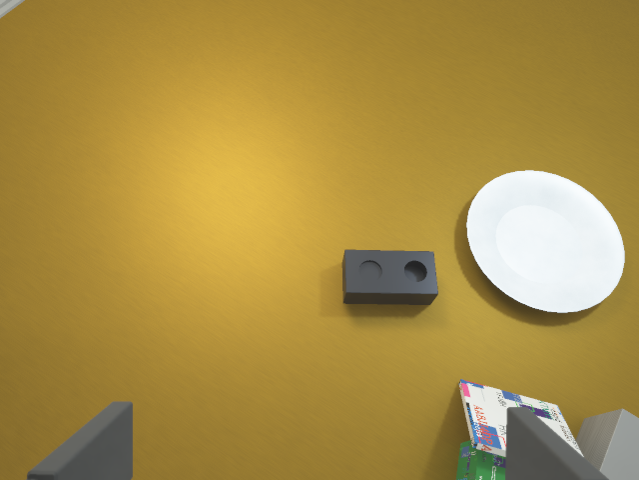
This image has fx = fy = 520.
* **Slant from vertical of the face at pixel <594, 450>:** 0°
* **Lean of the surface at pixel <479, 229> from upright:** 66°
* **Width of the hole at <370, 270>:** 0.9 in
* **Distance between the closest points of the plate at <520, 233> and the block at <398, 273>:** 1.8 in
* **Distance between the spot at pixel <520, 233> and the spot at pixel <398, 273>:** 6.3 in
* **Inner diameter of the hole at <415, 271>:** 0.9 in
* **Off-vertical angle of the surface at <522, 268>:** 90°
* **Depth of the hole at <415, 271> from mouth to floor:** 0.5 in
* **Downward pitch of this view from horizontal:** 64°
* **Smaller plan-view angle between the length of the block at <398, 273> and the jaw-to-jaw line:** 1°
